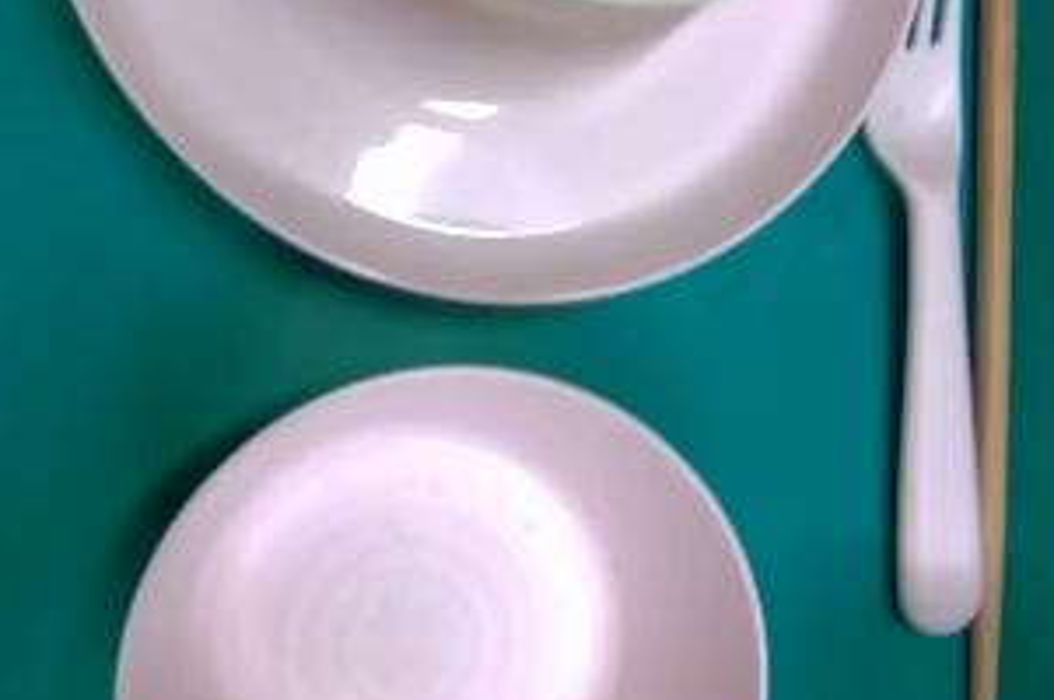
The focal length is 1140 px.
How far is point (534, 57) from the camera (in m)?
0.24
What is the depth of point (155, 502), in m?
0.24
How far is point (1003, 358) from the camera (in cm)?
26.7
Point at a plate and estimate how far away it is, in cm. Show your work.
Location: (505, 152)
Endpoints: (100, 47), (888, 56)
Span in pixels = √((888 - 100)² + (56 - 47)²) = 788 px
Physical span ≈ 16.3 cm
Depth = focal length · physical span / span in pixels = 1140 · 16.3 / 788 = 23.6 cm
